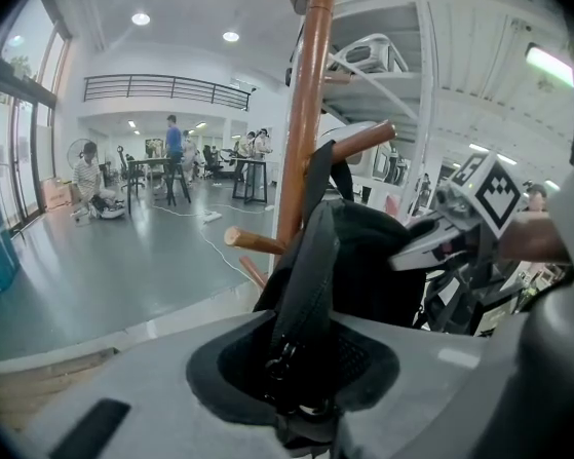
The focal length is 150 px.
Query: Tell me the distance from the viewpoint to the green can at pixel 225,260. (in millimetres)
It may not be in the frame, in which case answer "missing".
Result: missing
